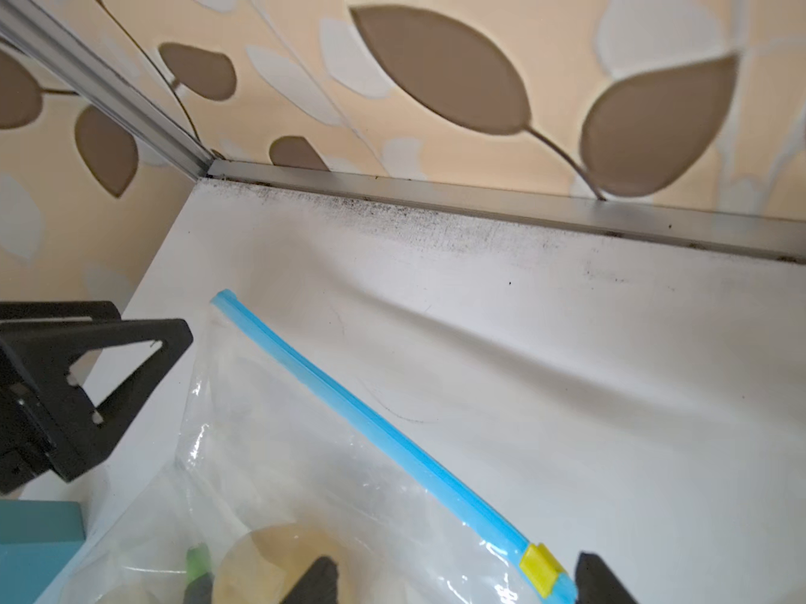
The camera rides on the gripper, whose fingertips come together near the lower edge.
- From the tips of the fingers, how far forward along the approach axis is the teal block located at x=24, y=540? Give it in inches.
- ~6.5 in
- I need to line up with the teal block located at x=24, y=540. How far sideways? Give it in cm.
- left 34.4 cm
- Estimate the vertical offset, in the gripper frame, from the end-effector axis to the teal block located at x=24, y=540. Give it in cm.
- down 18.6 cm
